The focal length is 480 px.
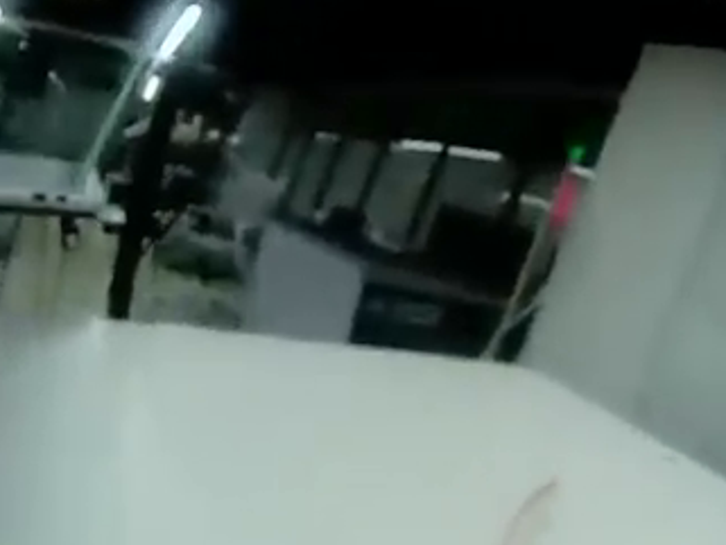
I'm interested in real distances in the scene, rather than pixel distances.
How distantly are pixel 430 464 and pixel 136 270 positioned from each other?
464 mm

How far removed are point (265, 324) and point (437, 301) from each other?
37.98 inches

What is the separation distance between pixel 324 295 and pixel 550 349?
4.118ft

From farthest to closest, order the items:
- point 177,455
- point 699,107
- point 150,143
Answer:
point 699,107
point 150,143
point 177,455

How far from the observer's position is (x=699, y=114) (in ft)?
6.649

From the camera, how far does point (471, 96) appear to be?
3.767 m

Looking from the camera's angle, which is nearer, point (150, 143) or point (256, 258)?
point (150, 143)

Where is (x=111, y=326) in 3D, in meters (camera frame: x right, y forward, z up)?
(-0.285, 0.483, -0.044)

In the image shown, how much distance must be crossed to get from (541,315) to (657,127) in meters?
1.270

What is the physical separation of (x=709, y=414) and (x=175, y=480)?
1117 mm

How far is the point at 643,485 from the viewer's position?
467 mm

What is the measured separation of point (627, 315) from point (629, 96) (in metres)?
1.316

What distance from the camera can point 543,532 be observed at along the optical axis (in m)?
0.321

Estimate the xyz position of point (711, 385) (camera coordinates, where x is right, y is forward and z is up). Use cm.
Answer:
(80.6, 88.2, -24.2)

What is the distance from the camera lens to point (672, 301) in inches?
78.69

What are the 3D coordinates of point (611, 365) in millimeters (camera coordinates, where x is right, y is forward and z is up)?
(1261, 2173, -453)

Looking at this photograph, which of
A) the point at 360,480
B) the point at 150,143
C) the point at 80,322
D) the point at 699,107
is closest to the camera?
the point at 360,480

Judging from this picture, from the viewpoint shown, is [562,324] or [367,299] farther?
[562,324]

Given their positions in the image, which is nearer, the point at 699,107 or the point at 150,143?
the point at 150,143

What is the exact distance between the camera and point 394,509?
0.311 meters

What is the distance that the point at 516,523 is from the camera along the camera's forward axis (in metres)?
0.327

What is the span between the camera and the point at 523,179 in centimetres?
322.5

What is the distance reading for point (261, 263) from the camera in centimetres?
272.3
